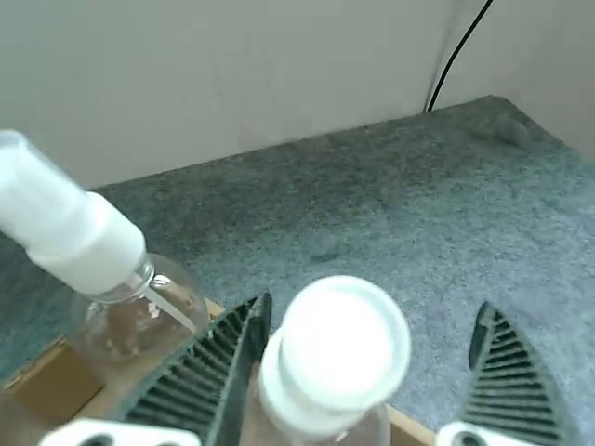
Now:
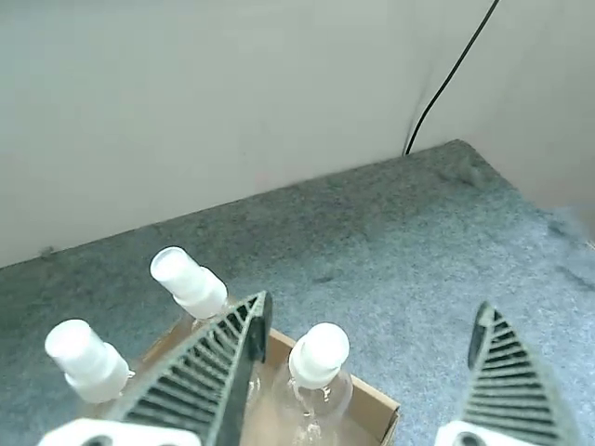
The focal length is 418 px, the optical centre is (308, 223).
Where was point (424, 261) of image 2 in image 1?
[462, 234]
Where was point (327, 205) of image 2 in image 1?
[330, 167]
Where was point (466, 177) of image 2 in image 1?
[507, 135]
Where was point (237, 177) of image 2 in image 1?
[211, 127]
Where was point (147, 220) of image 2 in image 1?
[89, 181]
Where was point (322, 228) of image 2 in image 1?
[323, 193]
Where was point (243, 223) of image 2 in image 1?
[218, 186]
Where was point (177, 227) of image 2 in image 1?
[131, 190]
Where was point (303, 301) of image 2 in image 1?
[297, 286]
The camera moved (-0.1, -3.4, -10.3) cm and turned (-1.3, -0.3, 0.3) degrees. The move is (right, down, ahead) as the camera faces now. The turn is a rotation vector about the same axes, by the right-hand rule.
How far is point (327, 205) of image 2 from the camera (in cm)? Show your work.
Same point in image 1: (330, 167)
Lens distortion: small
With the camera's turn undone = (330, 167) rotated by (1.3, 0.3, -0.3) degrees = (332, 157)
Shift in y = 157 - 205 = -48 px
Pixels from centre = 157 - 223 = -66 px
Depth = (focal length * move down - pixels from centre * move ahead) / shift = (418 * (-3.4) - (-66) * (-10.3)) / (-48) = (-1421.2 - 679.8) / (-48) = -2101 / (-48) = 43.8 cm
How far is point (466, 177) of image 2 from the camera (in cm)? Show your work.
Same point in image 1: (507, 135)
Lens distortion: small
With the camera's turn undone = (507, 135) rotated by (1.3, 0.3, -0.3) degrees = (510, 124)
Shift in y = 124 - 177 = -53 px
Pixels from centre = 124 - 223 = -99 px
Depth = (focal length * move down - pixels from centre * move ahead) / shift = (418 * (-3.4) - (-99) * (-10.3)) / (-53) = (-1421.2 - 1019.7) / (-53) = -2440.9 / (-53) = 46.1 cm
